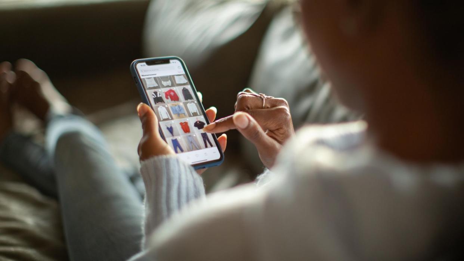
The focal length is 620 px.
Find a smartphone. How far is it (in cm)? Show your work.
Position in the image: (176, 109)
Opposite edges: (148, 58), (209, 166)
Span in the image = √((209 - 148)² + (166 - 58)²) = 124 px
Actual span ≈ 14.5 cm
Depth = focal length · actual span / span in the image = 620 · 14.5 / 124 = 72.5 cm
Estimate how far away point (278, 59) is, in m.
0.940
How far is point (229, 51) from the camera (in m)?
1.026
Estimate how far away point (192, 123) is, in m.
0.723
